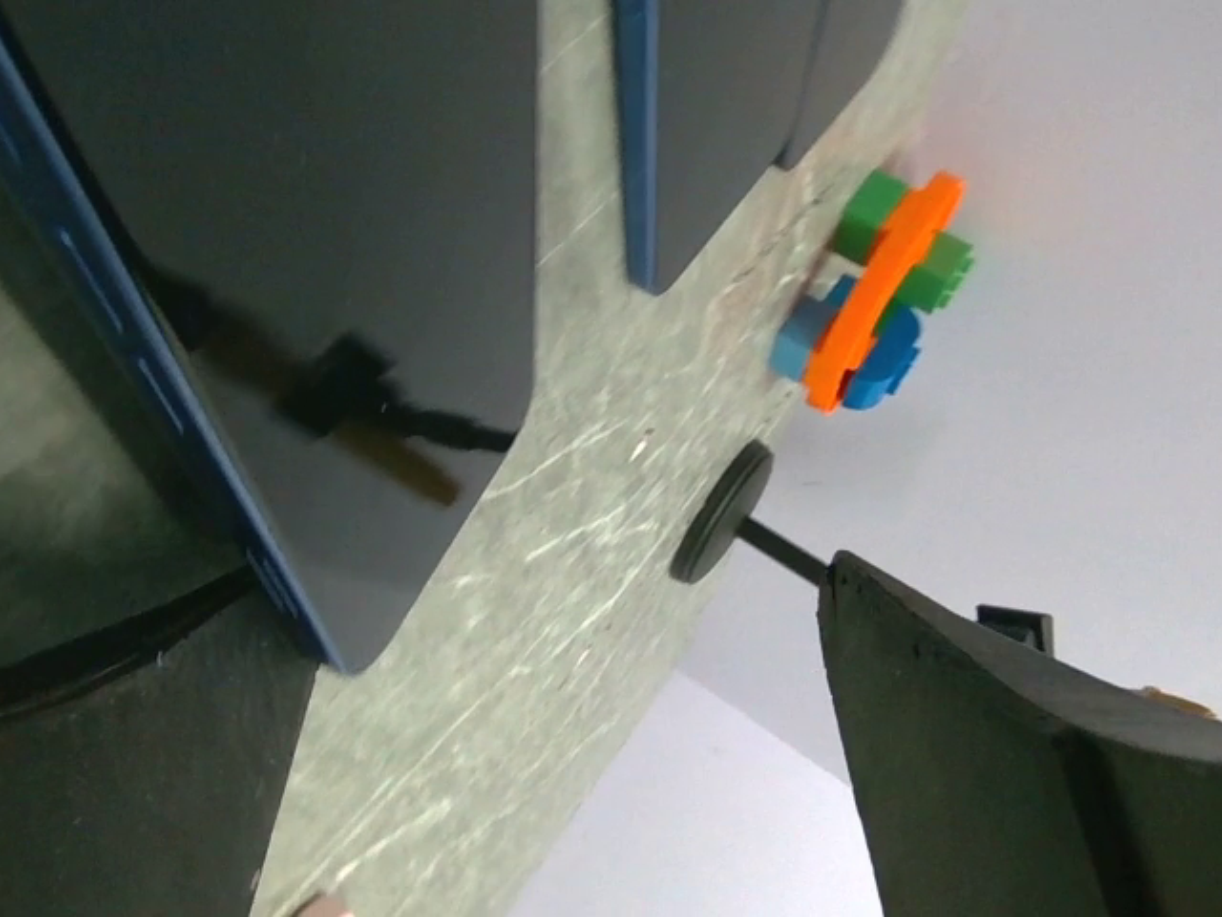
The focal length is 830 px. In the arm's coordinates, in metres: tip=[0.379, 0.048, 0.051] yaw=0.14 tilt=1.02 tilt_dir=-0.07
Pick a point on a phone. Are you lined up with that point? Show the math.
Phone: at (264, 157)
Going straight down, the gripper lands at: (425, 468)
Gap right in the image ≈ -0.007 m
Gap up in the image ≈ 0.080 m
Image right, in the arm's axes = (cos(yaw), sin(yaw)) = (cos(0.14), sin(0.14)) = (0.990, 0.140)
Image up, in the arm's axes = (-sin(yaw), cos(yaw)) = (-0.140, 0.990)
Move = gap right · image right + gap up · image up = -0.007 · (0.990, 0.140) + 0.080 · (-0.140, 0.990) = (-0.018, 0.078) m
New position = tip + move = (0.379, 0.048) + (-0.018, 0.078) = (0.361, 0.126) m
Distance to move = √((-0.018)² + 0.078²) = 0.080 m
Lined up (within 0.02 m)? 0.080 ≥ 0.02, so no
